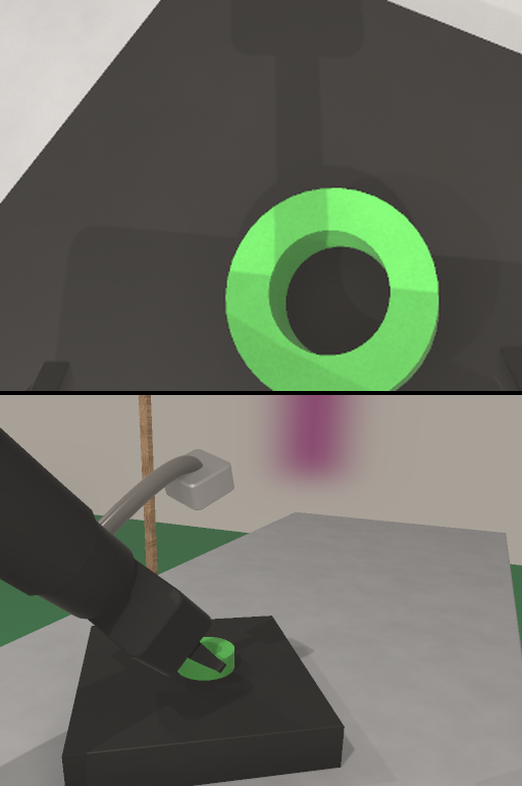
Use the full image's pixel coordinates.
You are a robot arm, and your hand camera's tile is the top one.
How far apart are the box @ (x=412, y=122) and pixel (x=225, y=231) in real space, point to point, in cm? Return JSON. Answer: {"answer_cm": 6.8}
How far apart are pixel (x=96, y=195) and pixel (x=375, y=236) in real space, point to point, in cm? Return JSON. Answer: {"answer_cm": 10.1}
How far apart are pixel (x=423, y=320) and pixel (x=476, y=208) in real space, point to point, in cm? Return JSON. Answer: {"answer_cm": 4.2}
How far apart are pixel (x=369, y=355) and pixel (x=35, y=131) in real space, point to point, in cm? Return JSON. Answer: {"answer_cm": 19.5}
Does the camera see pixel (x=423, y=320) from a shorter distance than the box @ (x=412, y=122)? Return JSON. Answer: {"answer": true}
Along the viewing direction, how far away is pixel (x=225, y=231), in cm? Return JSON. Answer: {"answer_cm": 18.7}
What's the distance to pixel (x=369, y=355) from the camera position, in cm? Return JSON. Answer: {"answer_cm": 14.5}
